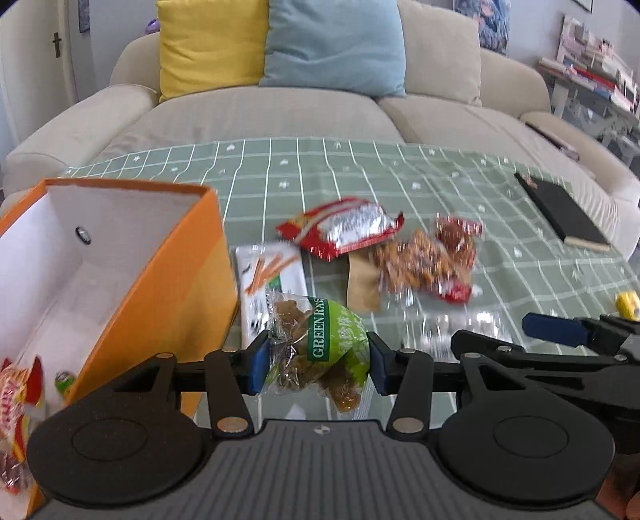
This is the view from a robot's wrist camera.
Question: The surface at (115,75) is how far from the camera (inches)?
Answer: 30.9 in

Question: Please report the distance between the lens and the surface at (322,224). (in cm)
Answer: 27.6 cm

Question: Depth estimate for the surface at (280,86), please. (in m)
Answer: 0.771 m

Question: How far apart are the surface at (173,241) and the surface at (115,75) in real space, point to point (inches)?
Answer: 48.9 in

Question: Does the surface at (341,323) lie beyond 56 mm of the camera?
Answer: yes

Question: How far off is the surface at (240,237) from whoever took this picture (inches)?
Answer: 12.4 in

